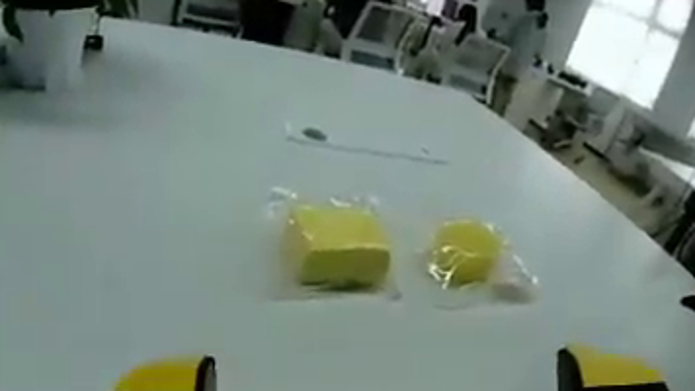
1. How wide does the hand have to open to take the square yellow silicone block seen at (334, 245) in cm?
about 9.8 cm
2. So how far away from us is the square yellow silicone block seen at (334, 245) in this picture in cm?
about 35.8 cm
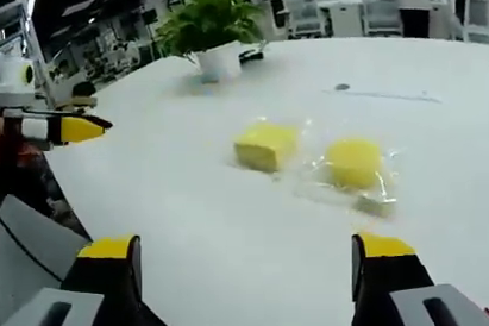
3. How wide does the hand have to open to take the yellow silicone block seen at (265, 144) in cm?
about 9.7 cm
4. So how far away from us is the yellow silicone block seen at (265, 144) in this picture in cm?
about 39.4 cm
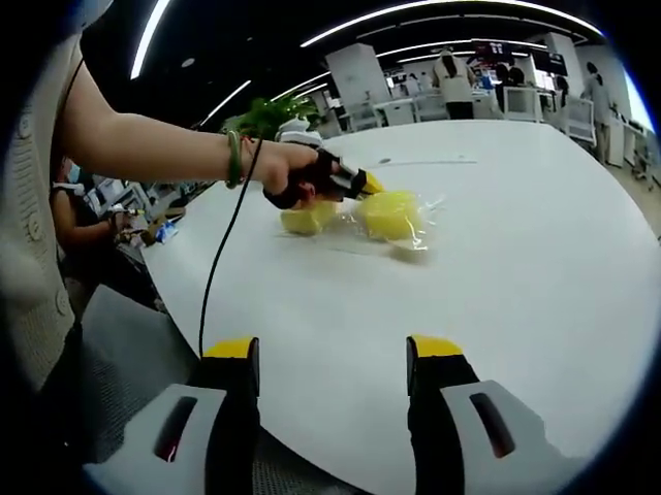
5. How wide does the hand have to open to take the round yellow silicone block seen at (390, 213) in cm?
about 7.6 cm
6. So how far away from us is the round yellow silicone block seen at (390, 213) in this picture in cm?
about 27.7 cm
